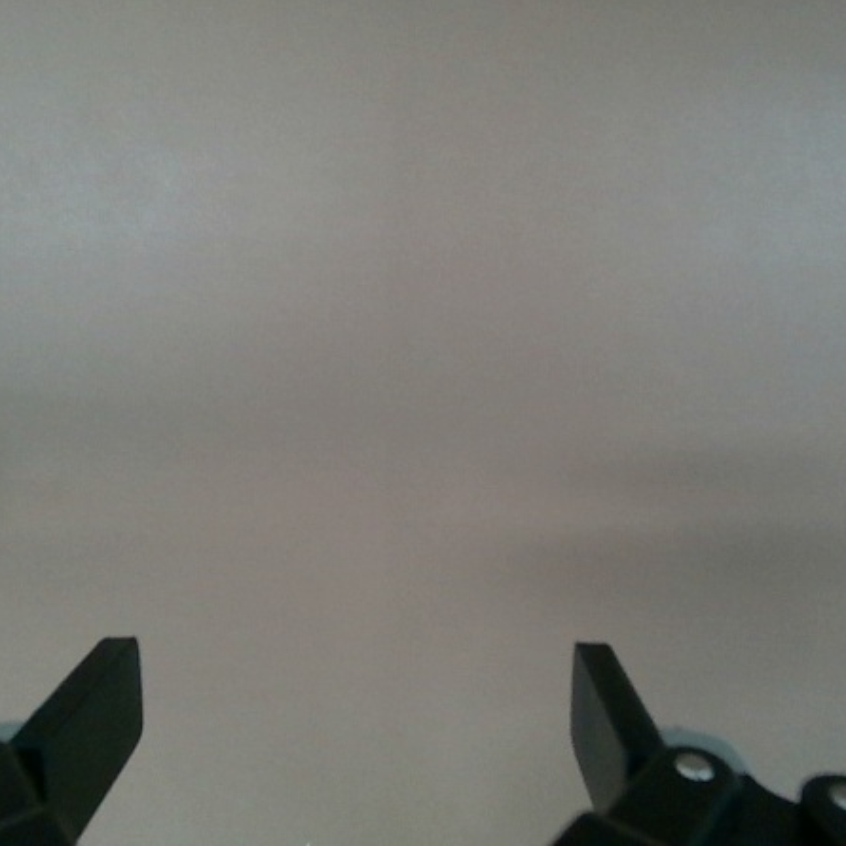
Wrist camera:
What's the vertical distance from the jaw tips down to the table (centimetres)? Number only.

40.4

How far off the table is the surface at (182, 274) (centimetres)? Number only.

0.0

